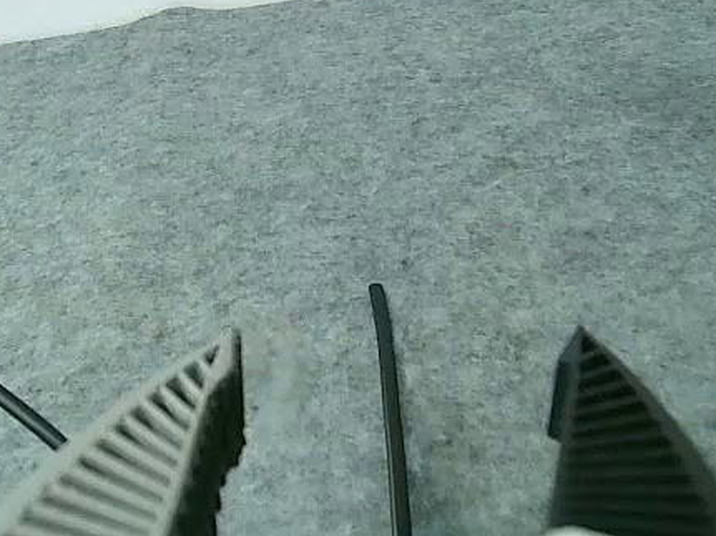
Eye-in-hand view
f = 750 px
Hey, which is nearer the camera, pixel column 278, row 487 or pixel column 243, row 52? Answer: pixel column 278, row 487
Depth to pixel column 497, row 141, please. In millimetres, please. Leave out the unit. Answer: 332
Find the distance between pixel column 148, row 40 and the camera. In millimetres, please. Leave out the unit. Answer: 429
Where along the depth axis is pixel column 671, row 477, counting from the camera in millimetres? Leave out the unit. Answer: 90
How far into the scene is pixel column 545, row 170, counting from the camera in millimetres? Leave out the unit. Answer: 315
